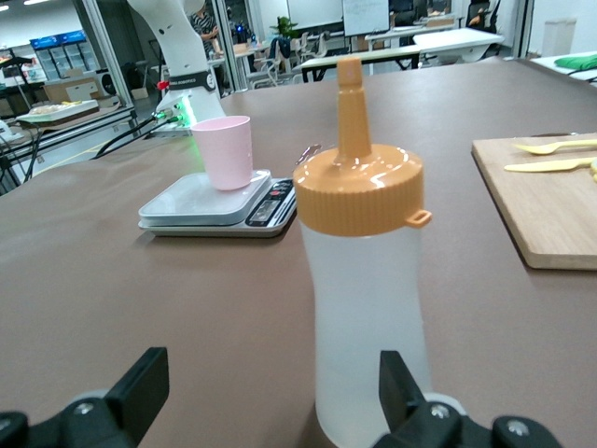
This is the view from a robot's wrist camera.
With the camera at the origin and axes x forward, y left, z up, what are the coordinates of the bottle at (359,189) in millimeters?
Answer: (125, -20, 13)
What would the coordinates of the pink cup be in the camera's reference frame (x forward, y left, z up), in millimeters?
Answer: (428, 93, 104)
